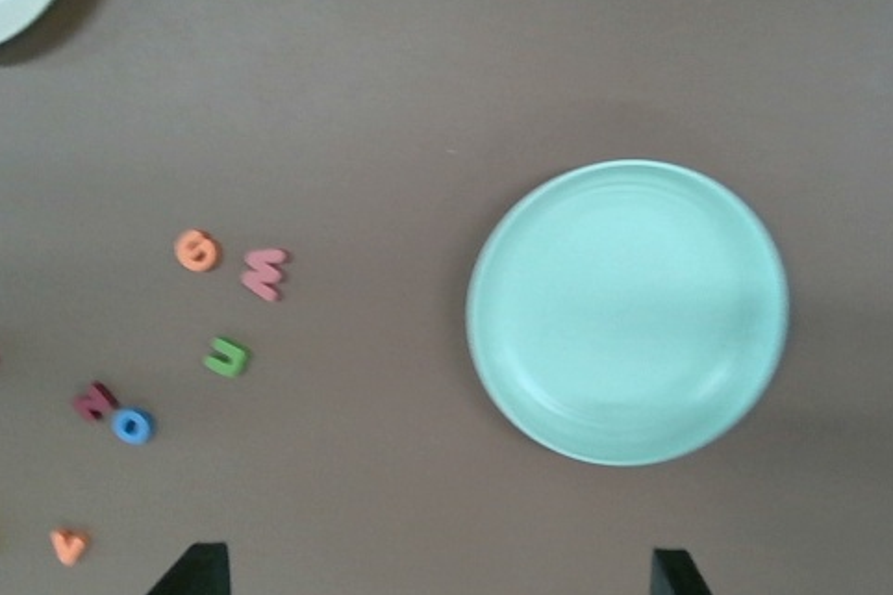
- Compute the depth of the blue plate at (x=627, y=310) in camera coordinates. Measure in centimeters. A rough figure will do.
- 47 centimeters
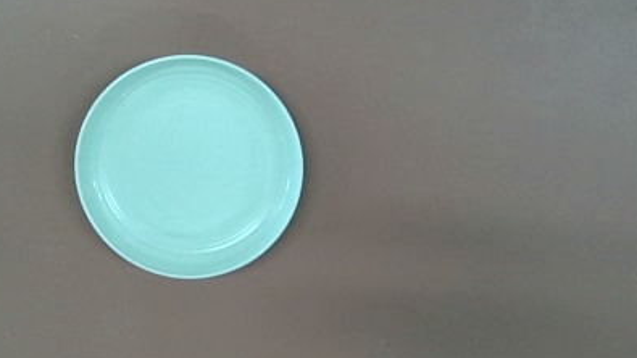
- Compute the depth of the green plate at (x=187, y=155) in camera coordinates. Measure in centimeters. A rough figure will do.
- 56 centimeters
